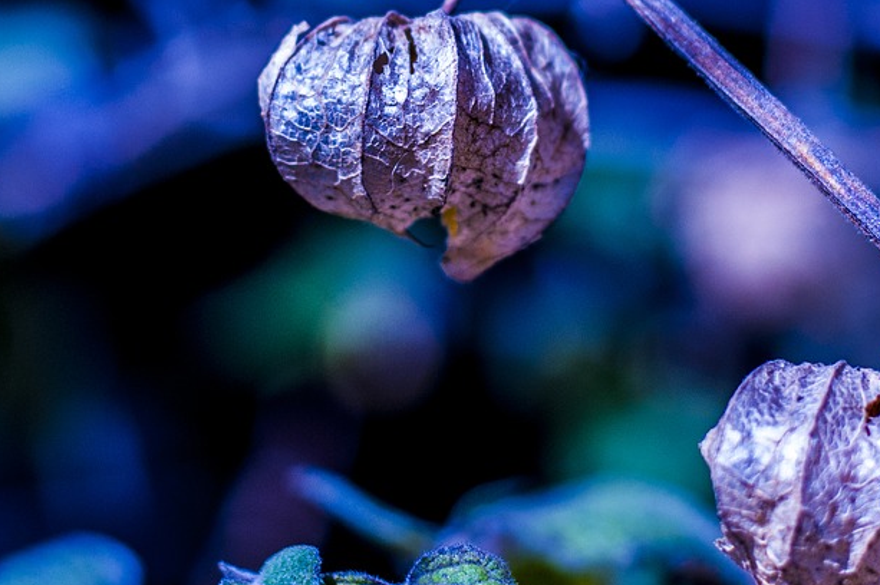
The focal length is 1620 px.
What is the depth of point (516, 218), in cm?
14.3
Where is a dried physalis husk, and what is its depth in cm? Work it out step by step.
Location: (428, 125)
Opposite edges: (260, 89), (583, 158)
Size in the image = sqrt((583 - 260)^2 + (158 - 89)^2) = 330 px
Real size ≈ 2.9 cm
Distance from the camera = focal length * real size / size in the image = 1620 * 2.9 / 330 = 14.2 cm
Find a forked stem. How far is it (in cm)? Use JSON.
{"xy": [864, 211], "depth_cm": 11.6}
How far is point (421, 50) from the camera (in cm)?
13.9
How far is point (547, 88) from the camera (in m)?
0.141
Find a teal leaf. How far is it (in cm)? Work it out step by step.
Location: (596, 544)
Opposite edges: (441, 536), (735, 569)
Size in the image = sqrt((735 - 441)^2 + (569 - 536)^2) = 296 px
Real size ≈ 3.2 cm
Distance from the camera = focal length * real size / size in the image = 1620 * 3.2 / 296 = 17.5 cm
